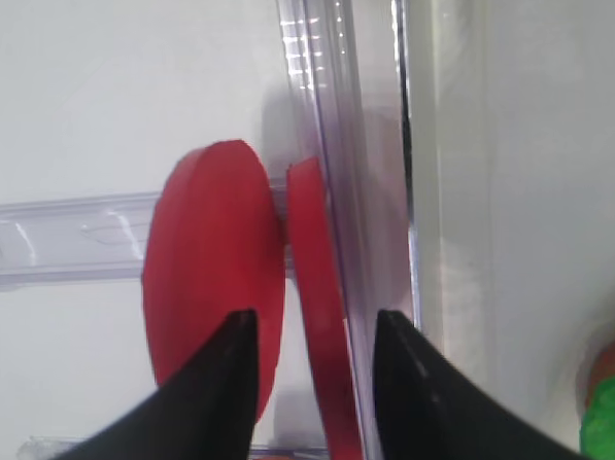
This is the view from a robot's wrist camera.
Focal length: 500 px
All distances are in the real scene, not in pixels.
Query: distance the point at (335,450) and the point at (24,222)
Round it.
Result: Approx. 16 centimetres.
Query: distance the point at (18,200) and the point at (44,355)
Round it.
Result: Approx. 8 centimetres.
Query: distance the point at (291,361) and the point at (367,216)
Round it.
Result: Approx. 8 centimetres.
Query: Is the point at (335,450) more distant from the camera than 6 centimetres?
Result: Yes.
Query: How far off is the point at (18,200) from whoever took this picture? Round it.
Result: Approx. 20 centimetres.
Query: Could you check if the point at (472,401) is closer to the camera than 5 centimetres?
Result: No.
